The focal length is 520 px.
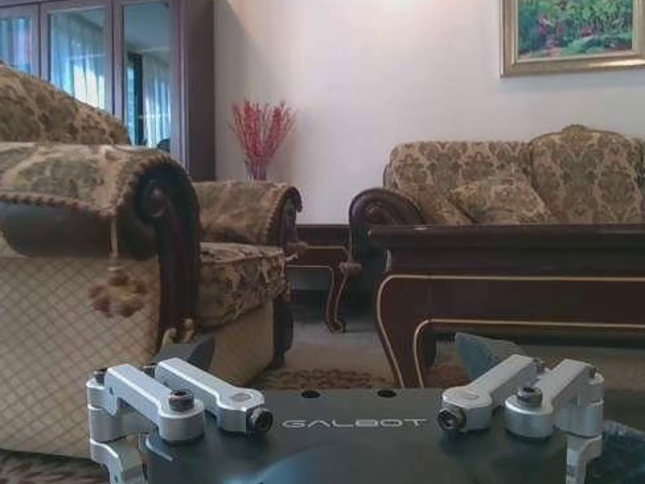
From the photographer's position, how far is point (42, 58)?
10.407 feet

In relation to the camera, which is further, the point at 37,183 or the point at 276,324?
the point at 276,324

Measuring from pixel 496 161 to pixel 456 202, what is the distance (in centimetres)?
38.3

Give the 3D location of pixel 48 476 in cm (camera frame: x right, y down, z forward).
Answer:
(-56.5, 48.4, 107.0)

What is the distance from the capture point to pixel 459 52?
10.073 ft

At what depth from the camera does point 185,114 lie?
3.007 m

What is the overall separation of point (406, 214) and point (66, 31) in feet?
8.050

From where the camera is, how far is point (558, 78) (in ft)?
9.742

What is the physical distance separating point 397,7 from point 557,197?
1.482m

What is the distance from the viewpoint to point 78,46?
3.146 m

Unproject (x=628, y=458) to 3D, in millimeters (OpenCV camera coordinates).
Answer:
(368, 260, 640)

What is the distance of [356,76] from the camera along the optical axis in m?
3.196

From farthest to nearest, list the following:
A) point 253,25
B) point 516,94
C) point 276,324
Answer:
point 253,25, point 516,94, point 276,324

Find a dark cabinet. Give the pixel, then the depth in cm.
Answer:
[110, 58], 307.2 cm

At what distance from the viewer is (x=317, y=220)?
323.4 centimetres

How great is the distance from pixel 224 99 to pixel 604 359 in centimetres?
258.1

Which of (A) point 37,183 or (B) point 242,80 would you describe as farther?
(B) point 242,80

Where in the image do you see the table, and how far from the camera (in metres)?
(545,271), 1.053 metres

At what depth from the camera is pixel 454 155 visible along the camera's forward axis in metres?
2.813
